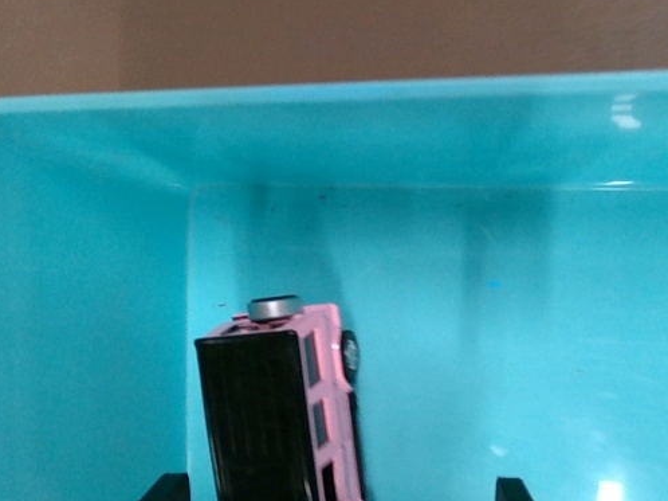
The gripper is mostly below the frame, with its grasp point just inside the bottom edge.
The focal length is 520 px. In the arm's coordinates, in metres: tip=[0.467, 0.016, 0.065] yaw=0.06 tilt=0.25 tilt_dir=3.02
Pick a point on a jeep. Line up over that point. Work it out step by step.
Jeep: pixel (290, 447)
Where the gripper would land: (393, 421)
Gap right in the image ~ -0.029 m
Gap up in the image ~ 0.003 m
Image right, in the arm's axes = (cos(yaw), sin(yaw)) = (cos(0.06), sin(0.06)) = (0.998, 0.060)
Image up, in the arm's axes = (-sin(yaw), cos(yaw)) = (-0.060, 0.998)
Move = gap right * image right + gap up * image up = -0.029 * (0.998, 0.060) + 0.003 * (-0.060, 0.998) = (-0.029, 0.001) m
New position = tip + move = (0.467, 0.016) + (-0.029, 0.001) = (0.438, 0.017) m
Distance to move = sqrt((-0.029)**2 + 0.001**2) = 0.029 m
Already lined up (within 0.02 m)? 0.029 >= 0.02, so no
